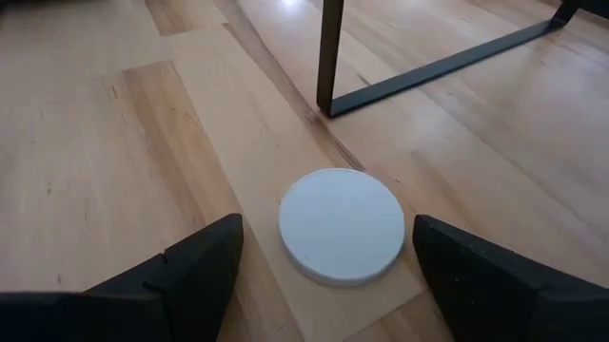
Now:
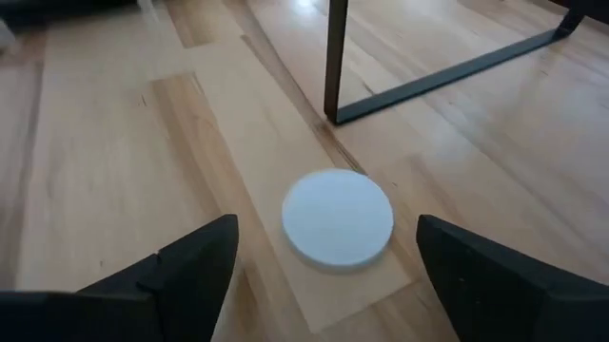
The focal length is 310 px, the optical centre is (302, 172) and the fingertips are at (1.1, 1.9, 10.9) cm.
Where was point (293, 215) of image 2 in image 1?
[291, 223]
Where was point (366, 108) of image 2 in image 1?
[362, 100]
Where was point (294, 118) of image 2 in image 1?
[284, 110]
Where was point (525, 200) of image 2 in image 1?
[532, 192]
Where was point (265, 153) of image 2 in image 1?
[253, 149]
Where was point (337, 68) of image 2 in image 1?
[332, 57]
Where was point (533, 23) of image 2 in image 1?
[527, 14]
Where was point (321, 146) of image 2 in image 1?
[314, 141]
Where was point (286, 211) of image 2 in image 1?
[283, 216]
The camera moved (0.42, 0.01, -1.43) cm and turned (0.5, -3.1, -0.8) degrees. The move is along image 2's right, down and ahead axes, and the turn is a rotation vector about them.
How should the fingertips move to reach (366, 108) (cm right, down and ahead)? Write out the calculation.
Same point in image 1: (362, 100)
Lens distortion: small
With the camera's turn undone = (362, 100) rotated by (-0.5, 3.1, 0.8) degrees = (380, 103)
Disparity in x = 380 − 366 = 14 px
Pixels from centre = 380 − 302 = 78 px
Depth = (focal length × move right − pixels from centre × move ahead) / disparity = (310 × 0.42 − 78 × (-1.43)) / 14 = (130.2 − (-111.54)) / 14 = 241.74 / 14 = 17.3 cm
Right of the camera = (x − centre x) × depth / focal length = (366 − 302) × 17.3 / 310 = 3.6 cm
Down from the camera = (y − centre y) × depth / focal length = (108 − 172) × 17.3 / 310 = -3.6 cm
Offset = (right, down, depth) − fingertips = (3.6, -3.6, 17.3) − (1.1, 1.9, 10.9) = (2.5, -5.5, 6.4) cm
Between the fingers? no
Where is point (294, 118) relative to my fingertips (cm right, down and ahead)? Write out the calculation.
Same point in image 1: (284, 110)
Lens distortion: small
With the camera's turn undone = (284, 110) rotated by (-0.5, 3.1, 0.8) degrees = (302, 113)
Disparity in x = 302 − 294 = 8 px, too small to triangulate
Depth by eye ≈ 17.2 cm
Right of the camera = (x − centre x) × depth / focal length = (294 − 302) × 17.2 / 310 = -0.4 cm
Down from the camera = (y − centre y) × depth / focal length = (118 − 172) × 17.2 / 310 = -3.0 cm
Offset = (right, down, depth) − fingertips = (-0.4, -3.0, 17.2) − (1.1, 1.9, 10.9) = (-1.5, -4.9, 6.3) cm
Between the fingers? no
